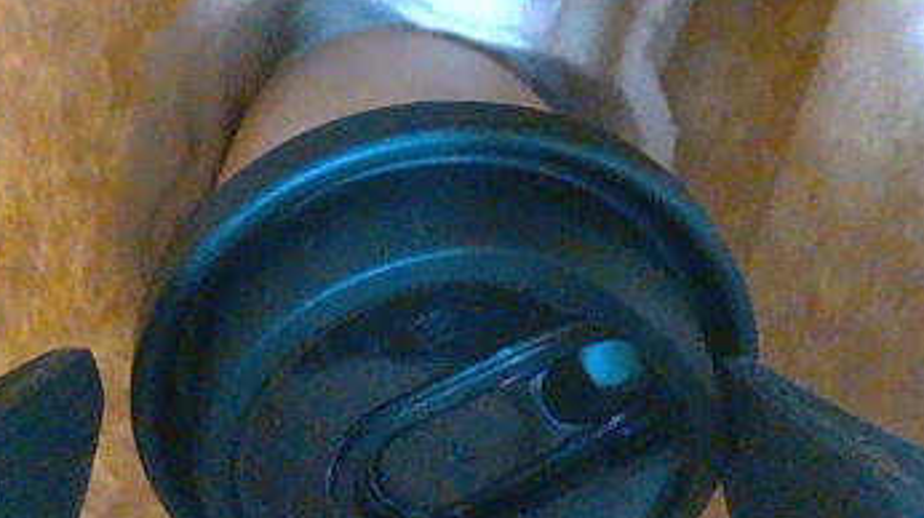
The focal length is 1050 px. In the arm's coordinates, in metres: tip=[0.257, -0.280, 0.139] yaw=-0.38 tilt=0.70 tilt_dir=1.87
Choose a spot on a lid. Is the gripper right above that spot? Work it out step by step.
Lid: pixel (428, 412)
Going straight down, the gripper lands at: (402, 381)
Offset right in the image ~ 0.012 m
Offset up in the image ~ 0.006 m (as if seen from straight overhead; perspective puts the point's pixel below the landing spot)
Image right, in the arm's axes = (cos(yaw), sin(yaw)) = (cos(-0.38), sin(-0.38)) = (0.929, -0.371)
Image up, in the arm's axes = (-sin(yaw), cos(yaw)) = (0.371, 0.929)
Move = offset right * image right + offset up * image up = 0.012 * (0.929, -0.371) + 0.006 * (0.371, 0.929) = (0.013, 0.001) m
Target = tip + move = (0.257, -0.280) + (0.013, 0.001) = (0.270, -0.279) m
Distance to move = sqrt(0.013**2 + 0.001**2) = 0.013 m
Lined up (within 0.02 m)? 0.013 < 0.02, so yes
